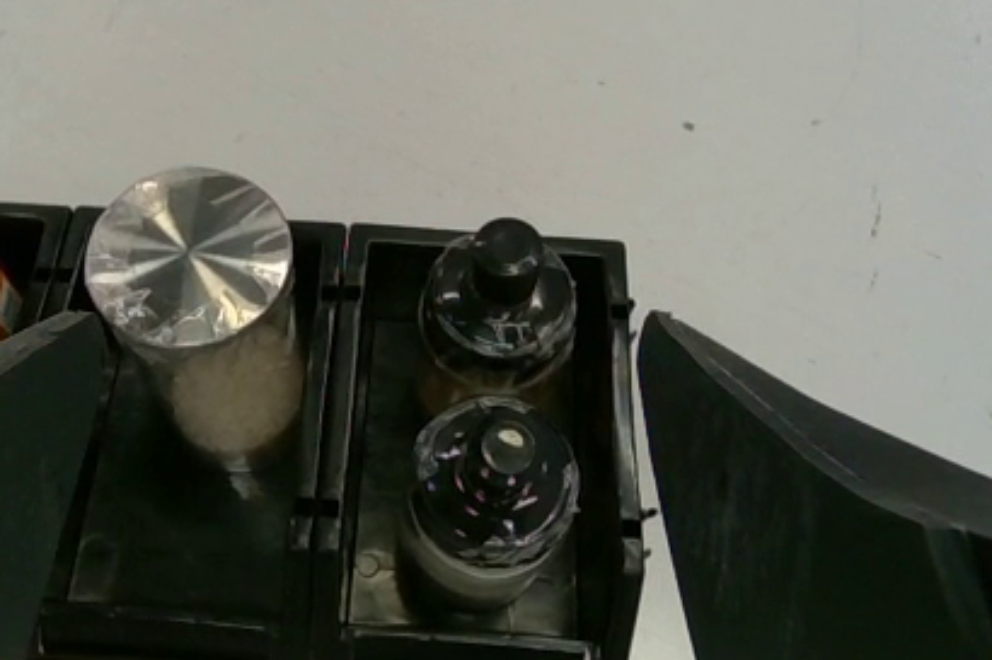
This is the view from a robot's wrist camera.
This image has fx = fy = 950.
(1) How far should the end effector advance along its axis to be level with the silver-lidded jar at column 192, row 264, in metres? No need to be exact. Leave out the unit.
Solution: 0.11
